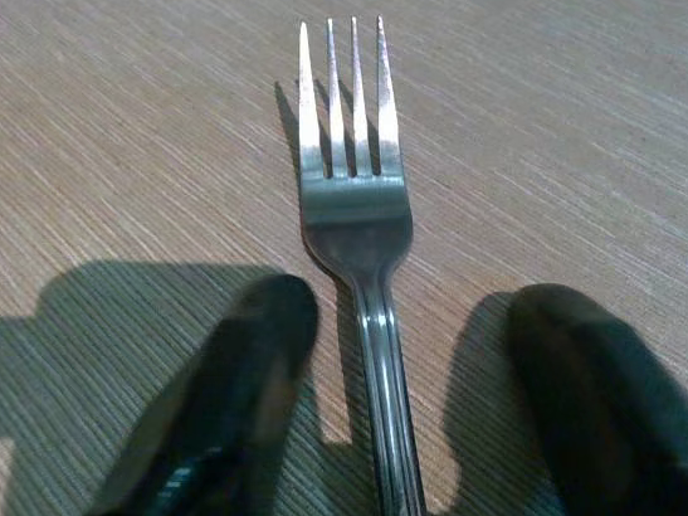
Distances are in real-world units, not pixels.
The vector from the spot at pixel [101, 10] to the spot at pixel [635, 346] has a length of 18.6 cm.
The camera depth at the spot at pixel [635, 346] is 7.2 cm.
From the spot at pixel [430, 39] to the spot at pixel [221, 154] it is 7.8 cm.
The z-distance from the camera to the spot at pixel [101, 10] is 17.3 cm.
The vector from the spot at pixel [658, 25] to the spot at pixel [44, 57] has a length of 19.9 cm.
